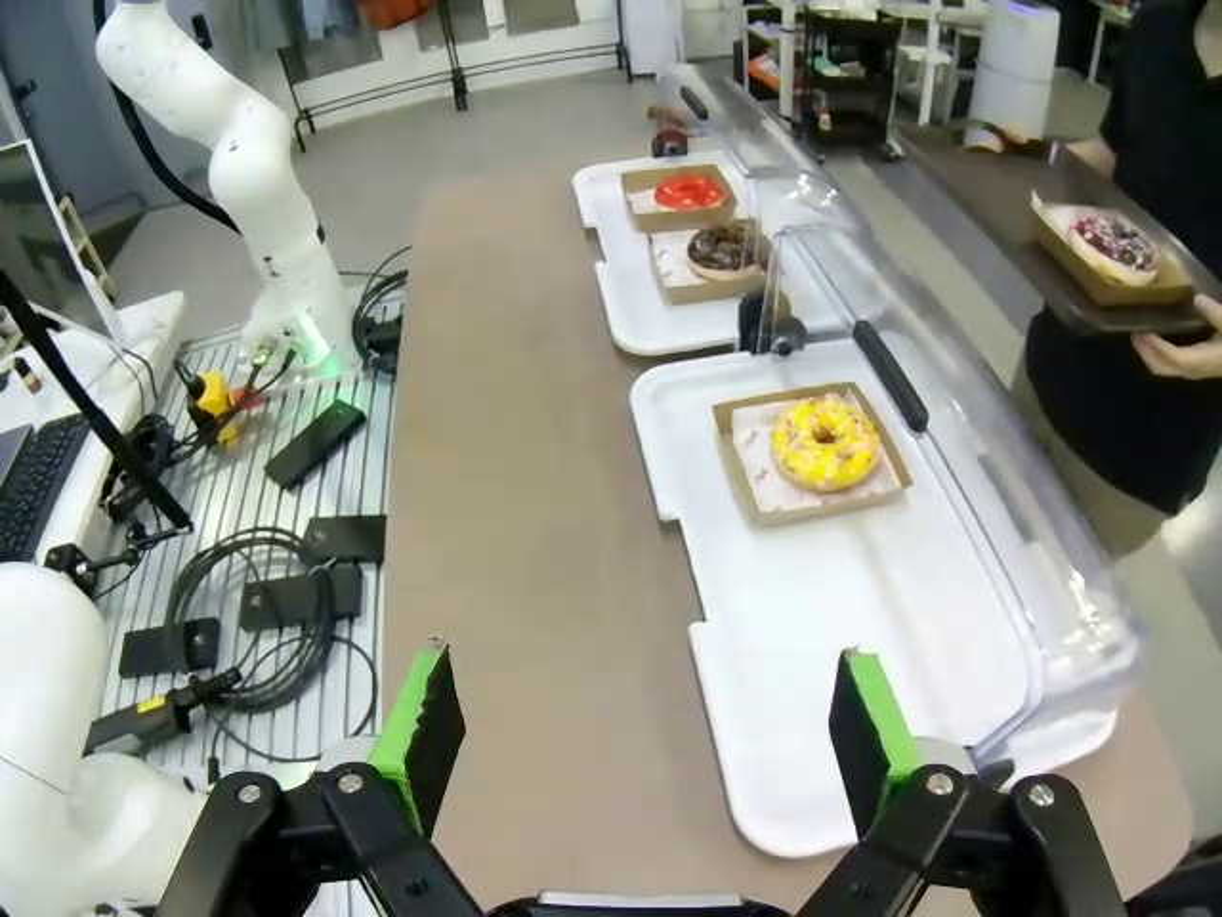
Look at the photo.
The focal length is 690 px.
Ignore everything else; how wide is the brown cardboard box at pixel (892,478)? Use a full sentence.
Edge to edge, the brown cardboard box at pixel (892,478) spans 15 centimeters.
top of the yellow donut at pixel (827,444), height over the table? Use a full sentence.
The top of the yellow donut at pixel (827,444) is 4 centimeters above the table.
